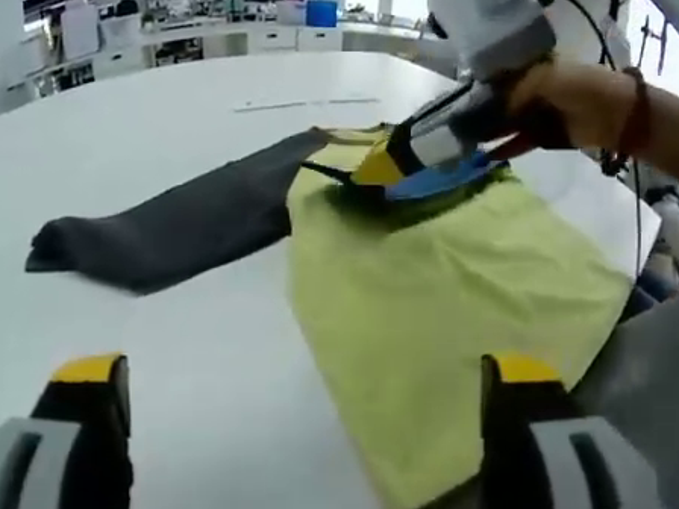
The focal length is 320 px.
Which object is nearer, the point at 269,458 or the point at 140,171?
the point at 269,458

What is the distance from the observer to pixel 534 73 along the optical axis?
141 mm

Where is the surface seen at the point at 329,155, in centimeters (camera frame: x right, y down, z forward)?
(-1.1, -12.3, 38.6)

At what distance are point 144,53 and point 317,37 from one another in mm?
1375

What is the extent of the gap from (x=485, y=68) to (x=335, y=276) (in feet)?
0.599

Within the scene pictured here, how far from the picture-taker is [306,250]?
0.865 feet

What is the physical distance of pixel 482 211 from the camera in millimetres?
340

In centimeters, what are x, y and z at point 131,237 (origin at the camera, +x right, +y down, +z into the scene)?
(-18.0, -1.2, 23.6)

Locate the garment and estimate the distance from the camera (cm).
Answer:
[441, 279], 26.0 cm

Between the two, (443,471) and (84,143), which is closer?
(443,471)

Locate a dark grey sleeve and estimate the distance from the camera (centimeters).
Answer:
(176,226), 26.6 centimeters

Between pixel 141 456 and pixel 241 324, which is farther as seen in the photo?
pixel 241 324

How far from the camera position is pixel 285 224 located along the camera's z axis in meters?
0.287

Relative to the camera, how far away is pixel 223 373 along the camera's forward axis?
18.4 cm

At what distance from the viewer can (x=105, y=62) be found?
147.0cm

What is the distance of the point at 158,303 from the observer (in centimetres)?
21.1

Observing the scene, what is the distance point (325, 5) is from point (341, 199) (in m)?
2.746

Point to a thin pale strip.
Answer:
[305, 105]

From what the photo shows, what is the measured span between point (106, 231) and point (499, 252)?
0.370 metres

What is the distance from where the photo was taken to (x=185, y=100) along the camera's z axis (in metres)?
0.540
